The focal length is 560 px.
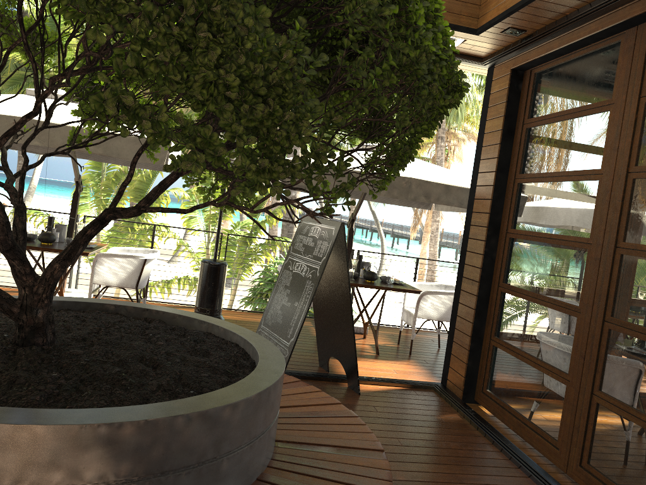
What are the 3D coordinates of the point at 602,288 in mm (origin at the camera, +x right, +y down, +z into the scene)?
(1705, 345, 3417)

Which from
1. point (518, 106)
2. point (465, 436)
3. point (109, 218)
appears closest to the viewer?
point (109, 218)

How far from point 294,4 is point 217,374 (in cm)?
133

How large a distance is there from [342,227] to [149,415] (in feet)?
9.78

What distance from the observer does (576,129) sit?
391cm

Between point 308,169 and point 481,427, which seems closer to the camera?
point 308,169

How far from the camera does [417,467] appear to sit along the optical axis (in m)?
3.40

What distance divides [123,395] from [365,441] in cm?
108

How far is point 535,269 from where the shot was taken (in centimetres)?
419

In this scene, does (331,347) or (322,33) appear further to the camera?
(331,347)

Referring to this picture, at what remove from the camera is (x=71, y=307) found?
2783mm

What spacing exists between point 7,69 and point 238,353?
33728mm

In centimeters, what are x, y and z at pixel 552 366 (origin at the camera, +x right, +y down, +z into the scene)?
(157, 92, 382)

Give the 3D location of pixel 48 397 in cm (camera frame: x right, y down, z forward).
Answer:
(-81, 49, 165)

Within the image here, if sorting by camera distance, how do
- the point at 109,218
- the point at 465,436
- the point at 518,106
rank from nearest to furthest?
the point at 109,218 → the point at 465,436 → the point at 518,106

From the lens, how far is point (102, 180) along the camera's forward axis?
1154 cm

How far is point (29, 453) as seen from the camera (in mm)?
1383

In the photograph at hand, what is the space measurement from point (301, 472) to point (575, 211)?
8.94ft

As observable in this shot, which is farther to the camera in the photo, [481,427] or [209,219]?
[209,219]

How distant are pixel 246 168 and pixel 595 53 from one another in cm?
344

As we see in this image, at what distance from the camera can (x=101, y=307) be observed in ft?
9.29

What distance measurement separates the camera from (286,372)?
484 centimetres

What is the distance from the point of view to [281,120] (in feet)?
3.93
